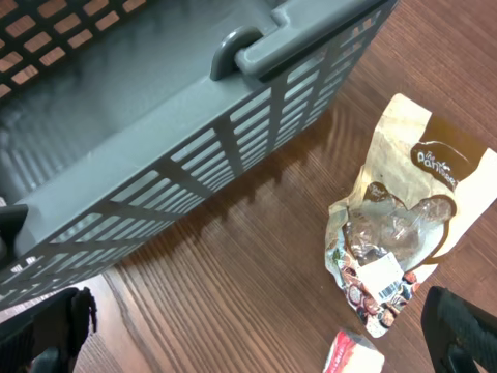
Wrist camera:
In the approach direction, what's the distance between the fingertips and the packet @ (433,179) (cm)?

about 23.3 cm

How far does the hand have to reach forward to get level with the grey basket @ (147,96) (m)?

about 0.314 m

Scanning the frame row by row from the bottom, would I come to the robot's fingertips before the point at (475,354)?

no

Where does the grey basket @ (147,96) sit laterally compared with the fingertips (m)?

left 0.121 m

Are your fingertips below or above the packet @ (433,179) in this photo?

below

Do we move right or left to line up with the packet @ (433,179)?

right

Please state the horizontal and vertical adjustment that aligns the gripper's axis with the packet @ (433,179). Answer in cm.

right 17.9 cm, down 6.8 cm

